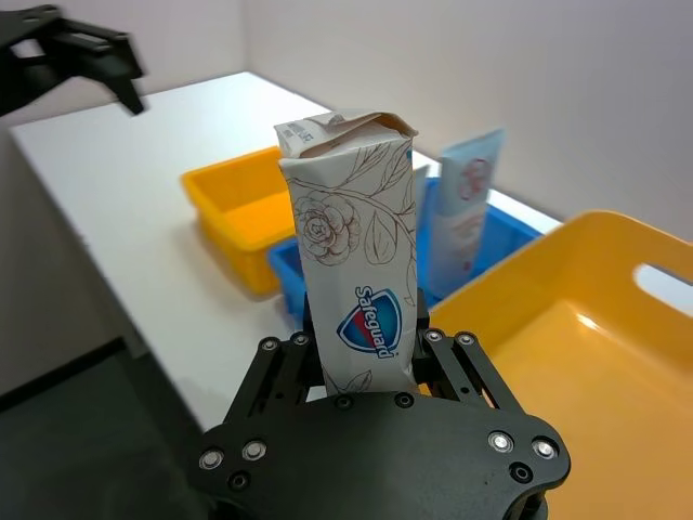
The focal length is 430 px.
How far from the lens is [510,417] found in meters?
0.114

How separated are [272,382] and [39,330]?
114.7 cm

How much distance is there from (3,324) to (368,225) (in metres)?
1.166

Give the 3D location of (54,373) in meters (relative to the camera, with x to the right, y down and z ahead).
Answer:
(-0.779, 0.304, 1.115)

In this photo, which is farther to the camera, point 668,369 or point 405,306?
point 668,369

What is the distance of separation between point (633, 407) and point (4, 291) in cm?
114.3

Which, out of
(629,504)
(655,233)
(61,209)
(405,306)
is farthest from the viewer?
(61,209)

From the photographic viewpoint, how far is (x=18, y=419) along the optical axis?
1.064 metres

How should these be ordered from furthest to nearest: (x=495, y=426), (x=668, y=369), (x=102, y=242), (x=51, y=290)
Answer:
1. (x=51, y=290)
2. (x=102, y=242)
3. (x=668, y=369)
4. (x=495, y=426)

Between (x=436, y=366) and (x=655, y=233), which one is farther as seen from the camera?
(x=655, y=233)

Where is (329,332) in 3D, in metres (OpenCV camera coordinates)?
(-0.006, 0.023, 0.133)

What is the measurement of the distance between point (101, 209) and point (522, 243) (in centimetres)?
55.9

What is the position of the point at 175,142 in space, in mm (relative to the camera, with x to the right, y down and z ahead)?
(-304, -204, 745)

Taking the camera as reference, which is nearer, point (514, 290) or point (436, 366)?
point (436, 366)

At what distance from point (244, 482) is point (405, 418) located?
4.3 centimetres

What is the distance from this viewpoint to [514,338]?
0.422m

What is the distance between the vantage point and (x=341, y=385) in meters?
0.142

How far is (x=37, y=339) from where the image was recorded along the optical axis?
3.381 ft

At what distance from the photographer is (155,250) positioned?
0.536 meters

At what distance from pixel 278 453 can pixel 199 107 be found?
85.8 cm

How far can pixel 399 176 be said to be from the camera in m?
0.109

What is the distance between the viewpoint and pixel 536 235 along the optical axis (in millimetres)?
439

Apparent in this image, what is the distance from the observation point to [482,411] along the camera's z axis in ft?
0.380
